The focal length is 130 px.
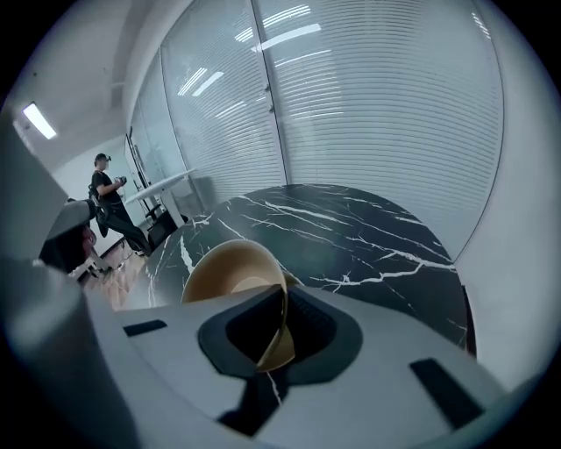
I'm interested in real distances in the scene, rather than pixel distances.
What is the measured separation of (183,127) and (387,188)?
5.029 ft

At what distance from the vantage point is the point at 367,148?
0.446 metres

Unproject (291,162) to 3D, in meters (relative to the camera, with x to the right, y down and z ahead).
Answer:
(0.043, -0.303, 0.647)

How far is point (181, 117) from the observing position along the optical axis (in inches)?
31.15

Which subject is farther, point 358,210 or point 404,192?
point 404,192

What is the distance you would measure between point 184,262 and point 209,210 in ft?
1.020

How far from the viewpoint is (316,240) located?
27.7 cm

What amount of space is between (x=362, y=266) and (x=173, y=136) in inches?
68.82

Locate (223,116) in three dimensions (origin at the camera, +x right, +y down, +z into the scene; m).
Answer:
(-0.371, -0.650, 0.647)

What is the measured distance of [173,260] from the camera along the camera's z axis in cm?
28.9

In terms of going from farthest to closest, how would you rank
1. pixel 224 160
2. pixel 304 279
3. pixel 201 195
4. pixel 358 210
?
pixel 201 195, pixel 224 160, pixel 358 210, pixel 304 279

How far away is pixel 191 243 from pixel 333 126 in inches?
26.64

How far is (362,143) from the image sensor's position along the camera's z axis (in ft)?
1.460

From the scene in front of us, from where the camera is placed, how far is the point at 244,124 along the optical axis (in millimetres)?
627

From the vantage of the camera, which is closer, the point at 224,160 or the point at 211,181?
the point at 224,160

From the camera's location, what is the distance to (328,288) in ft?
0.596

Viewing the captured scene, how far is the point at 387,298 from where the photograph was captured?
144 mm

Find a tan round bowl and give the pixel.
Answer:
(223, 267)
